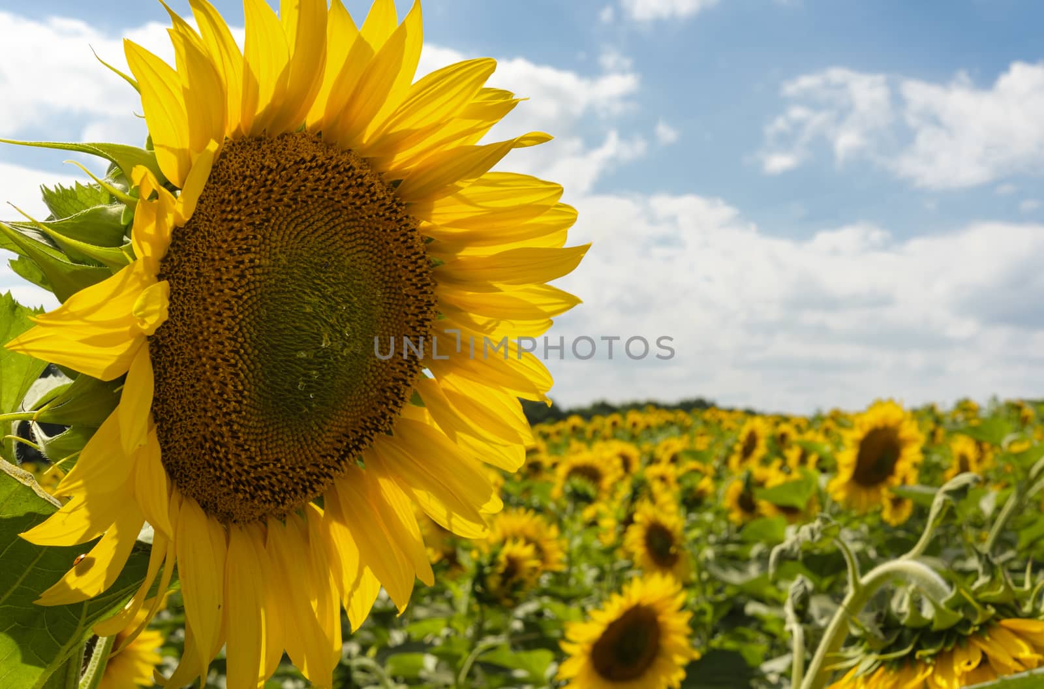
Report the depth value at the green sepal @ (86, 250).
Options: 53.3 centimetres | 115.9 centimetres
53.3 centimetres
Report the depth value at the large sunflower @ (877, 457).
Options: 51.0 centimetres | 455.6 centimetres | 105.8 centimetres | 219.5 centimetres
219.5 centimetres
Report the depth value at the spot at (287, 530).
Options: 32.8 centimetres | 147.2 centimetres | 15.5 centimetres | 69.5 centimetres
69.5 centimetres
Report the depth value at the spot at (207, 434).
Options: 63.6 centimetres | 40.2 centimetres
63.6 centimetres
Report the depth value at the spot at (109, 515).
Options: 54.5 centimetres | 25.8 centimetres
54.5 centimetres
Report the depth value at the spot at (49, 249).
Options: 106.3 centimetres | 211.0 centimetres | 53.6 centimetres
53.6 centimetres
